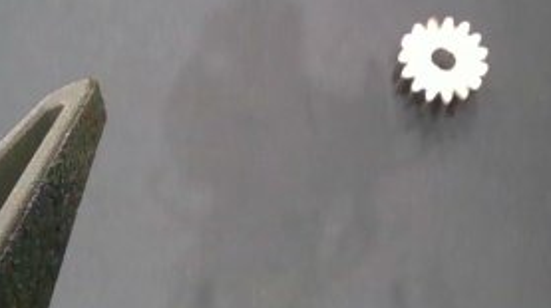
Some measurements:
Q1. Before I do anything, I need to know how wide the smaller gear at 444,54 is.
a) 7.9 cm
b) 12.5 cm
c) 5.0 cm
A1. c

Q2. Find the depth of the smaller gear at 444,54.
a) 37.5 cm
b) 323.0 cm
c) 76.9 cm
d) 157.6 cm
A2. a

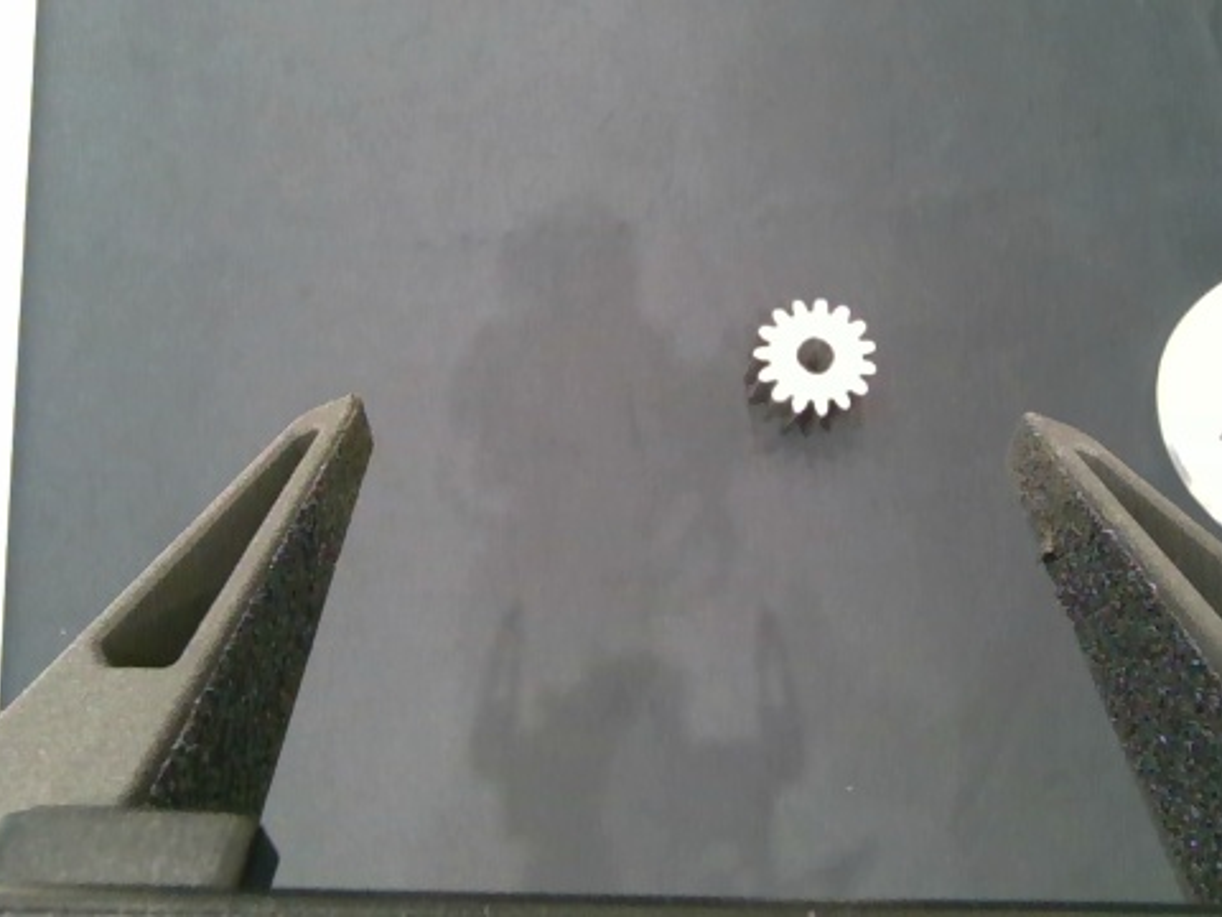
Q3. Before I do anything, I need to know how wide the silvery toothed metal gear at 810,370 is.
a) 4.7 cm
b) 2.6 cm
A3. a

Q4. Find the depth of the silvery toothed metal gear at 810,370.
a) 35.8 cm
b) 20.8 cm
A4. a

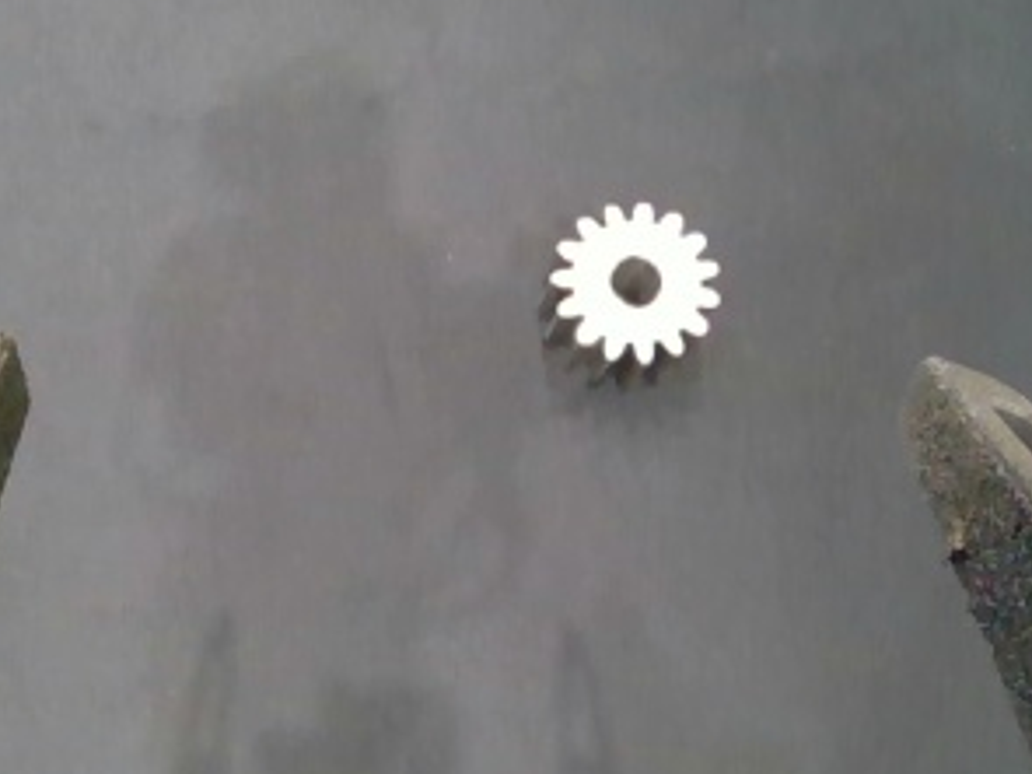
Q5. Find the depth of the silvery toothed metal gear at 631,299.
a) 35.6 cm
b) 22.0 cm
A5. a

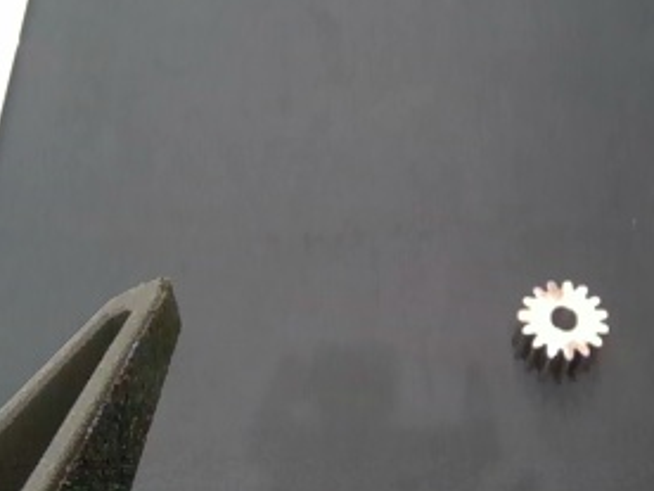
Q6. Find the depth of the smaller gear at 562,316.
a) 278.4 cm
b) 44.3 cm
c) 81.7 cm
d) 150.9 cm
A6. b

